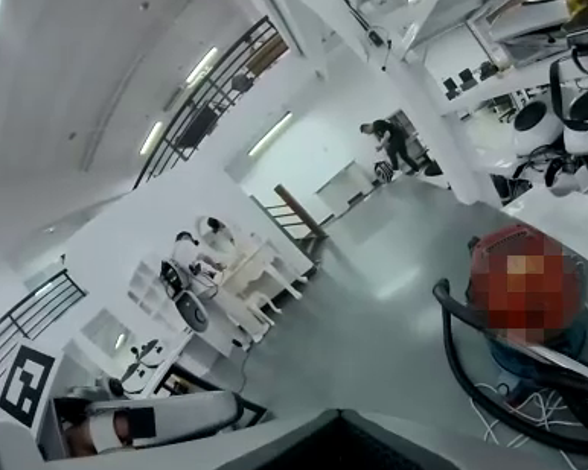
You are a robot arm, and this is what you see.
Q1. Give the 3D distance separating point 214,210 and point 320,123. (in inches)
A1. 117 in or so.

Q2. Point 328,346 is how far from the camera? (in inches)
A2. The depth is 58 in.

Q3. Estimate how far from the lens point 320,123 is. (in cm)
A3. 468 cm.

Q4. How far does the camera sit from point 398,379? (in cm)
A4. Depth: 81 cm.

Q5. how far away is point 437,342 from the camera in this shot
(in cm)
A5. Approximately 81 cm.

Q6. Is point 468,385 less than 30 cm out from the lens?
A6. no

